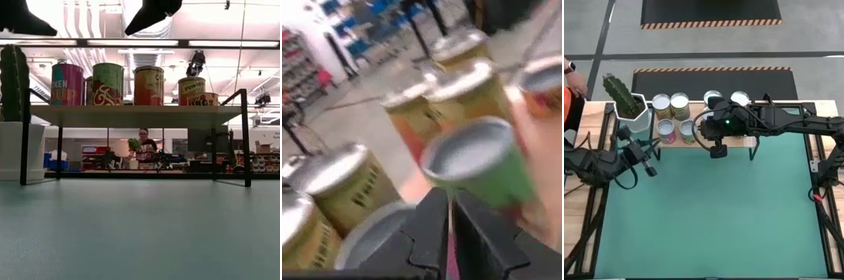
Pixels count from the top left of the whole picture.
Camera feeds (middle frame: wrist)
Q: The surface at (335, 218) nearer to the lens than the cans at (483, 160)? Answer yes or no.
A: No
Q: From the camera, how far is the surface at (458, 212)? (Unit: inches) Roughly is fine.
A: 3 inches
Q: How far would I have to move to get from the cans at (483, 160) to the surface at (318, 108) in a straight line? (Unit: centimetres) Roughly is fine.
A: 535 centimetres
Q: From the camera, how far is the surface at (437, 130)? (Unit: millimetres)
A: 324 millimetres
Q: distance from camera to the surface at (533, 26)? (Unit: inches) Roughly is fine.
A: 154 inches
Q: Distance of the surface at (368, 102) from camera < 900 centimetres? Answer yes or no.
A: Yes
